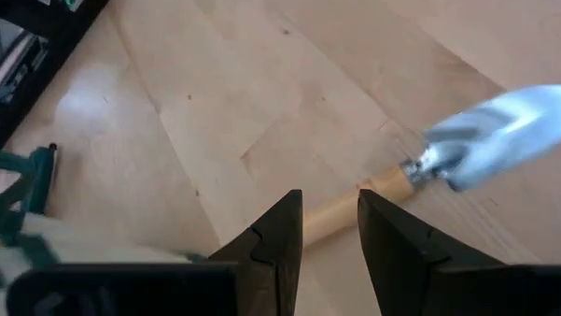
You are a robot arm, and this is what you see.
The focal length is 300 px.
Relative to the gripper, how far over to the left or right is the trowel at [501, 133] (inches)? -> 3.1 in right
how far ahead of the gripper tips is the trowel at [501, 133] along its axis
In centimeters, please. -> 3.1 cm
